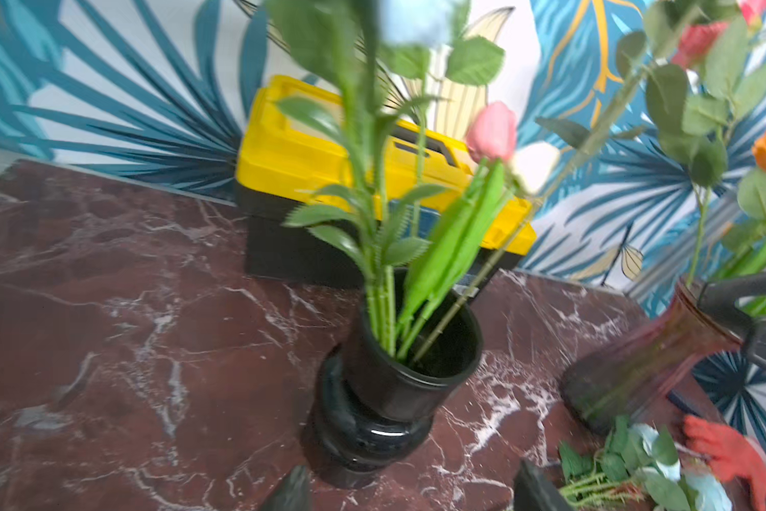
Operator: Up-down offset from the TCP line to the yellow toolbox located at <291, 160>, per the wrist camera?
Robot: Move 3.6 centimeters up.
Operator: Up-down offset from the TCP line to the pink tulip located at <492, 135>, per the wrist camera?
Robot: Move 6.3 centimeters up.
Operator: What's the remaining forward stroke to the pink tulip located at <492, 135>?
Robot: About 20.5 centimeters along the axis.
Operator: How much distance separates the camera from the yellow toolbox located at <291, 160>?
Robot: 32.5 centimeters.
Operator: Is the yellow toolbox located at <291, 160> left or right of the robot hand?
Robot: Should be left.
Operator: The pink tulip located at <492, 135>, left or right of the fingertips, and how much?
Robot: That's 5.9 centimeters to the right.
